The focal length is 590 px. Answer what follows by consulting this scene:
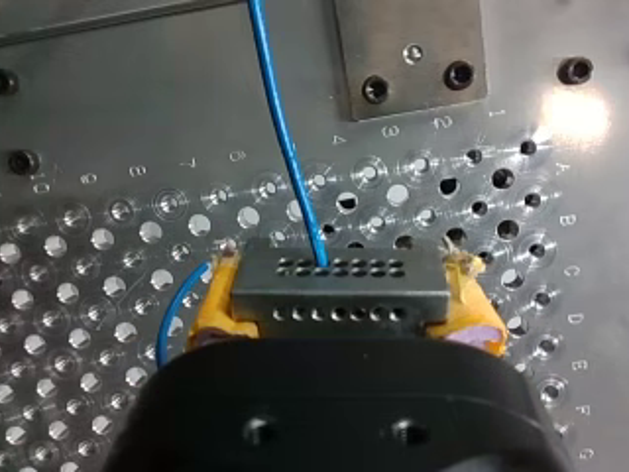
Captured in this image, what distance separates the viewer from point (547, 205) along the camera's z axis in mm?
226

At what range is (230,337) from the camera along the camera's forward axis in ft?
0.394

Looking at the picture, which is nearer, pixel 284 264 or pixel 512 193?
pixel 284 264

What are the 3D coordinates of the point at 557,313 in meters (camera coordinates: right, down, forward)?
(0.098, 0.031, 0.234)

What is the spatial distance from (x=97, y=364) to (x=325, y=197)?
0.122 meters

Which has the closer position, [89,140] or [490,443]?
[490,443]

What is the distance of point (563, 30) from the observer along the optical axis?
0.213 m

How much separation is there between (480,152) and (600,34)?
59mm

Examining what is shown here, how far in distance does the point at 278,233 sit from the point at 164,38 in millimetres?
85

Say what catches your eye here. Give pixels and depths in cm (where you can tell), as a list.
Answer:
- blue cable [282, 138]
- grey connector [337, 290]: 11.9 cm

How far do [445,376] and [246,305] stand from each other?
0.172 feet

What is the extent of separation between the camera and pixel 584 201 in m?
0.224

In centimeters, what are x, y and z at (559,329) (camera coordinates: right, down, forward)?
(9.9, 3.8, 23.5)

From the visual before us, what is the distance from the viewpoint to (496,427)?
0.072 meters

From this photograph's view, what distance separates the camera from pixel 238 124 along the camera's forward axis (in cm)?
23.0

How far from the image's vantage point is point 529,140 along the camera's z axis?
222 mm

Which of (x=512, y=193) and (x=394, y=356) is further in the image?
(x=512, y=193)

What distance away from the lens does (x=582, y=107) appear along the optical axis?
0.218 meters
